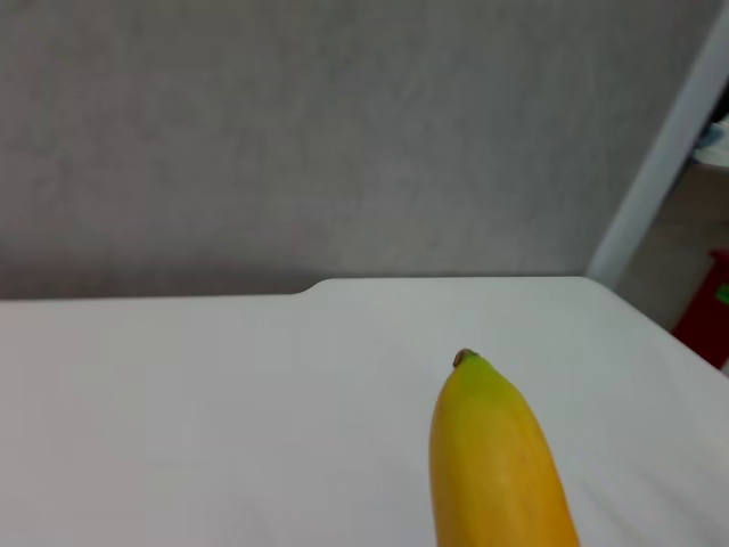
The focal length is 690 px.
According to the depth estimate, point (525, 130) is 629 mm from the camera.
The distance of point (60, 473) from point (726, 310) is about 1321 mm.
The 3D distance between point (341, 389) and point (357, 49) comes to 245 mm.
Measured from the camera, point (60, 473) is 352 mm away.
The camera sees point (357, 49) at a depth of 505 mm.
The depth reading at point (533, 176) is 670 mm.
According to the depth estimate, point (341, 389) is 483 mm from the camera.
